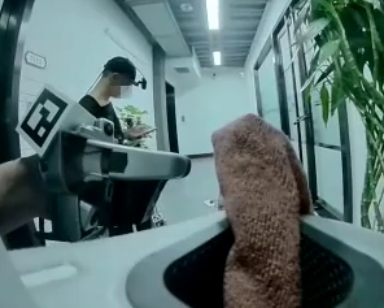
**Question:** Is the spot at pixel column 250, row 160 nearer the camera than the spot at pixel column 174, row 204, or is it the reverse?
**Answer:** the spot at pixel column 250, row 160

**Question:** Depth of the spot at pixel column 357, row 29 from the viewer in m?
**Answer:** about 0.39 meters

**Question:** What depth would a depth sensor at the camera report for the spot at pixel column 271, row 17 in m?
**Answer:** about 2.47 meters

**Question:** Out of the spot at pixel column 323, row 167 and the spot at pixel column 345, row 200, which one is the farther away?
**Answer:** the spot at pixel column 323, row 167

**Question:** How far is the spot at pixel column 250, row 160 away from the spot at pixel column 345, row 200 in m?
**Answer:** about 1.73 meters

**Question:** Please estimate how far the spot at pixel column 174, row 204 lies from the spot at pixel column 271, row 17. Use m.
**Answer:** about 3.42 meters

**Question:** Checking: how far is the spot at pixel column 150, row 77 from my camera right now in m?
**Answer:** about 4.58 meters

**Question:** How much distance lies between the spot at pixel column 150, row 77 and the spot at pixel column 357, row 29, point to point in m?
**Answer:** about 4.67 meters

